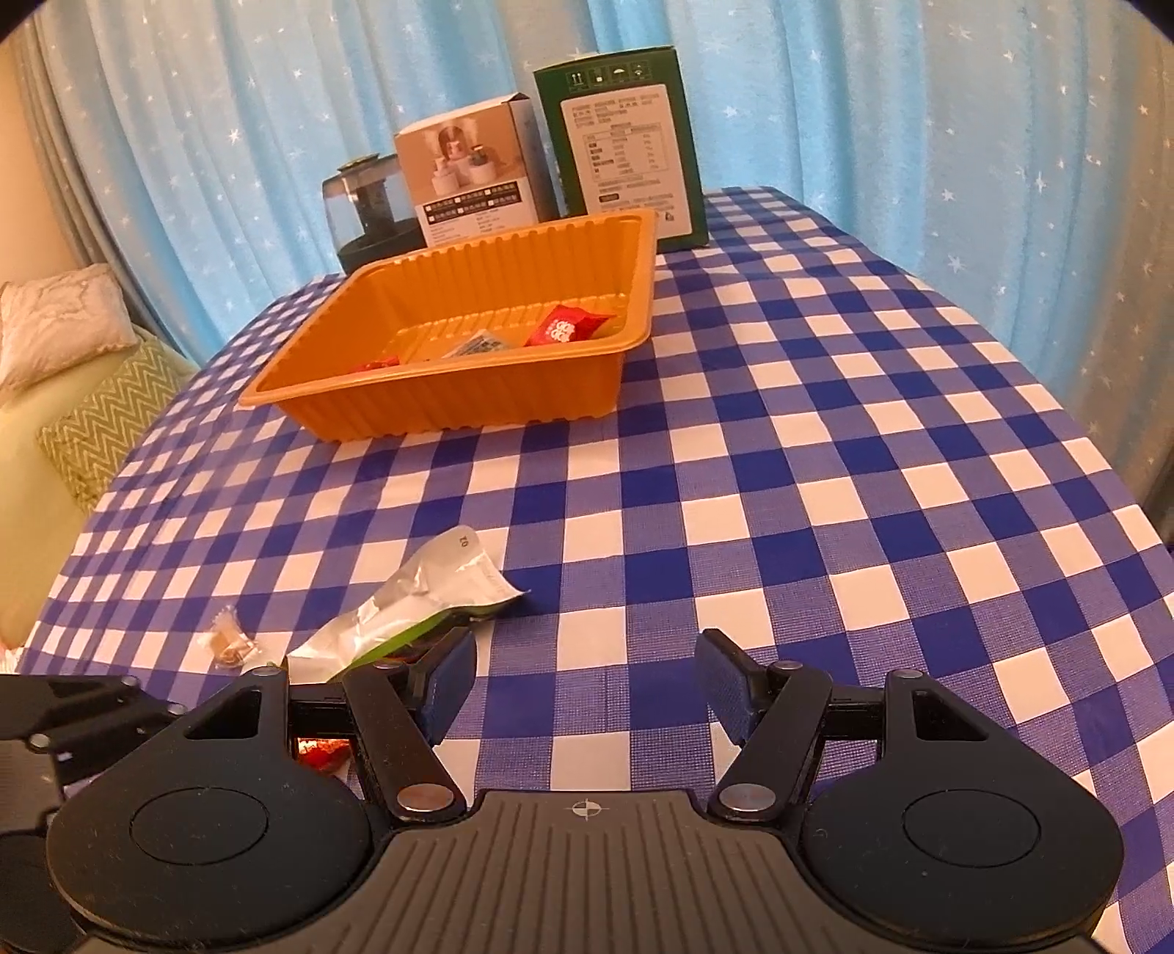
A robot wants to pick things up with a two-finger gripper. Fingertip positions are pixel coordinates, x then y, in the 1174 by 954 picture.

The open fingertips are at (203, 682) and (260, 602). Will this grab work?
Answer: Yes

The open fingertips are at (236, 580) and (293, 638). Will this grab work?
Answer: No

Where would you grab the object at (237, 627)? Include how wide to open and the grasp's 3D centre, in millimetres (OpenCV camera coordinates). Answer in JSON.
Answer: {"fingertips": [[206, 666], [258, 616]], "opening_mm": 43, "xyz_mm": [-190, 72, 242]}

